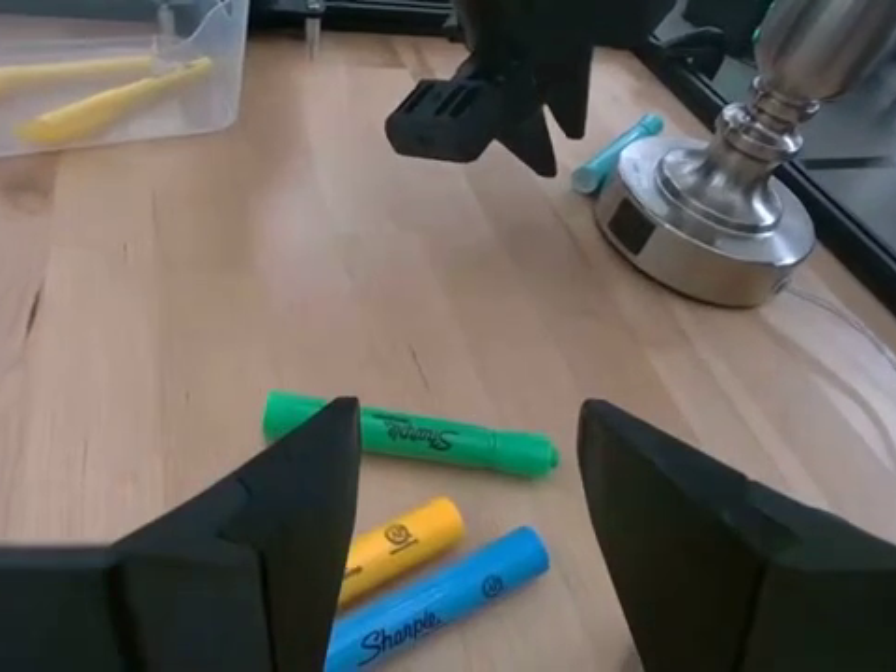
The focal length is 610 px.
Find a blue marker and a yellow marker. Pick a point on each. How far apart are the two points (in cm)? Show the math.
Blue marker: at (447, 596), depth ≈ 20.6 cm
Yellow marker: at (398, 547), depth ≈ 21.3 cm
Difference in the image plane ≈ 2.2 cm
Depth difference = 21.3 − 20.6 = 0.7 cm
Total distance = √(difference in the image plane² + depth difference²) = √(2.2² + 0.7²) = 2.3 cm
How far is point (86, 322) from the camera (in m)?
0.268
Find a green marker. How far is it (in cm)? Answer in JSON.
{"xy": [402, 435], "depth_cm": 24.4}
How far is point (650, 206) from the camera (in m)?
0.352
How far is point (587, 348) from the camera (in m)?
0.316
